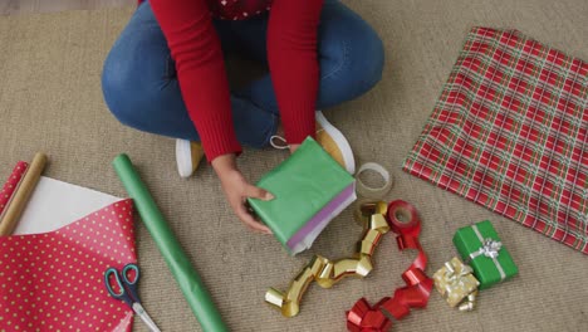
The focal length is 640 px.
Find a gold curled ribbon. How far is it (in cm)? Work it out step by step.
Position in the image: (336, 267)
Edge pixels: (280, 308), (387, 209)
Size in the image = √((387 − 280)² + (308 − 209)²) = 146 px
Real size ≈ 31.3 cm
Depth = focal length × real size / size in the image = 640 × 31.3 / 146 = 137.2 cm
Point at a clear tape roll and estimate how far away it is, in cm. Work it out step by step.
Position in the image: (373, 190)
Edge pixels: (372, 162), (375, 199)
Size in the image = √((375 − 372)² + (199 − 162)²) = 37 px
Real size ≈ 8.5 cm
Depth = focal length × real size / size in the image = 640 × 8.5 / 37 = 147.0 cm
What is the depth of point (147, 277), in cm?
138.3
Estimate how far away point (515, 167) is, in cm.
154.8
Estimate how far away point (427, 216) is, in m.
1.489
